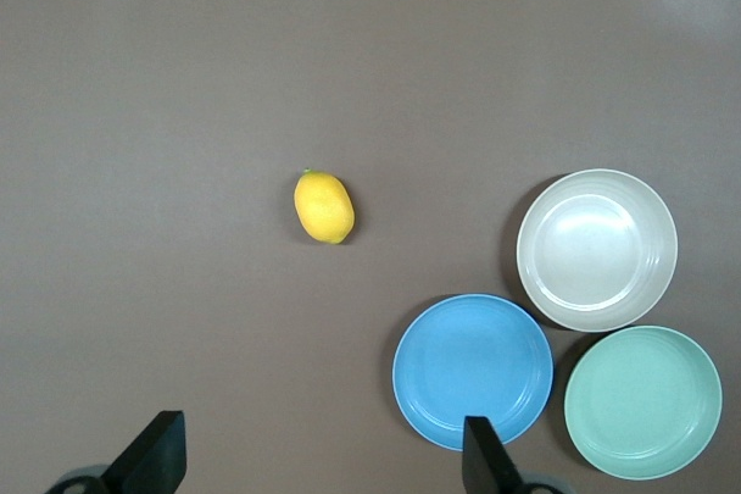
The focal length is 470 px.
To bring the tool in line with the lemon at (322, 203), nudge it left.
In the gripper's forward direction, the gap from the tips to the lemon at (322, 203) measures 37 cm.
